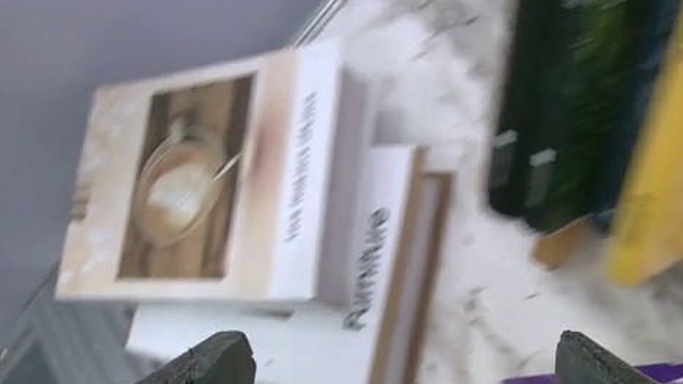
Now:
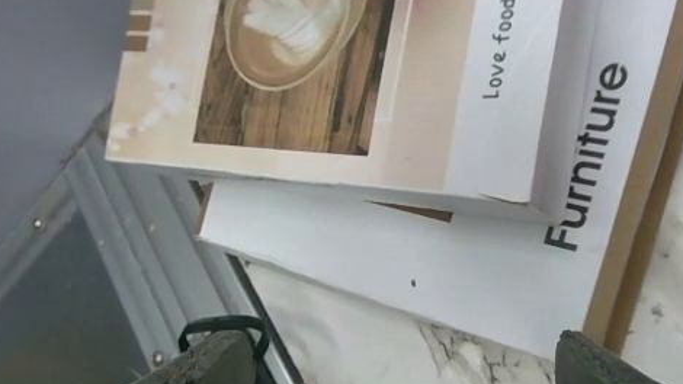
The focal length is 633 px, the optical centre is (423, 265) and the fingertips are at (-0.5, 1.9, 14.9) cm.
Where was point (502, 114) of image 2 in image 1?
[296, 247]
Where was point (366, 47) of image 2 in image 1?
[222, 212]
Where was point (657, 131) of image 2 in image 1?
[410, 247]
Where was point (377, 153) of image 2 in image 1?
[230, 277]
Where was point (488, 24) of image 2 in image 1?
[289, 194]
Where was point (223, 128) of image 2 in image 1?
[135, 269]
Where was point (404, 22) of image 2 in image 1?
[244, 195]
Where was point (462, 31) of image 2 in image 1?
[275, 199]
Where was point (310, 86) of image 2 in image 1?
[189, 238]
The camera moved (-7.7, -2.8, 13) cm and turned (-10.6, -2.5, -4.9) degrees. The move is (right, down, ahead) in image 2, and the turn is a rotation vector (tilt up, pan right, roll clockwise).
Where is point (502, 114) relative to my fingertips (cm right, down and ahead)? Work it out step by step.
In image 1: (296, 247)
Lens distortion: small
Without the rotation = (296, 247) rotated by (10.6, 2.5, 4.9) degrees = (329, 119)
Shift in x = 329 - 502 = -173 px
Pixels from centre = 329 - 423 = -94 px
Depth = (focal length · move right - pixels from centre · move ahead) / shift = (633 · (-7.7) - (-94) · 13) / (-173) = (-4874.1 - (-1222)) / (-173) = -3652.1 / (-173) = 21.1 cm
Right of the camera = (x - centre x) · depth / focal length = (502 - 423) · 21.1 / 633 = 2.6 cm
Down from the camera = (y - centre y) · depth / focal length = (114 - 265) · 21.1 / 633 = -5.0 cm
From the fingertips = (right, down, depth) - fingertips = (2.6, -5.0, 21.1) - (-0.5, 1.9, 14.9) = (3.1, -6.9, 6.2) cm
Between the fingers? no
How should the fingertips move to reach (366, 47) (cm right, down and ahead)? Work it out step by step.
In image 1: (222, 212)
Lens distortion: small
Without the rotation = (222, 212) rotated by (10.6, 2.5, 4.9) degrees = (256, 76)
Shift in x = 256 - 366 = -110 px
Pixels from centre = 256 - 423 = -167 px
Depth = (focal length · move right - pixels from centre · move ahead) / shift = (633 · (-7.7) - (-167) · 13) / (-110) = (-4874.1 - (-2171)) / (-110) = -2703.1 / (-110) = 24.6 cm
Right of the camera = (x - centre x) · depth / focal length = (366 - 423) · 24.6 / 633 = -2.2 cm
Down from the camera = (y - centre y) · depth / focal length = (47 - 265) · 24.6 / 633 = -8.5 cm
From the fingertips = (right, down, depth) - fingertips = (-2.2, -8.5, 24.6) - (-0.5, 1.9, 14.9) = (-1.7, -10.4, 9.7) cm
Between the fingers? no
